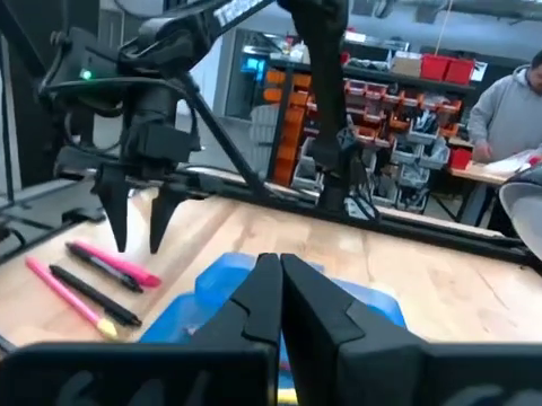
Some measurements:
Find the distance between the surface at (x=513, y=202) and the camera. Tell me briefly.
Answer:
Along the camera's viewing axis, the surface at (x=513, y=202) is 28.0 centimeters out.
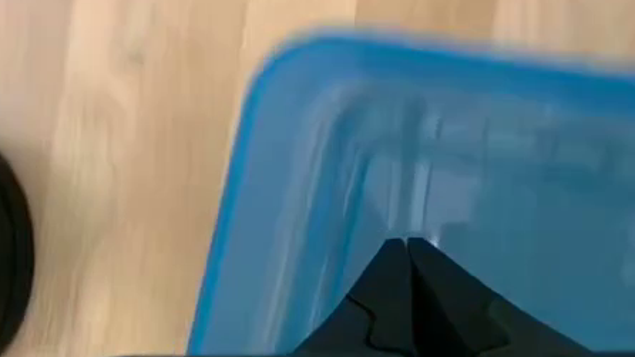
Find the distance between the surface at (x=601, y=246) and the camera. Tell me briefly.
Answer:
Along the camera's viewing axis, the surface at (x=601, y=246) is 12.4 centimeters out.
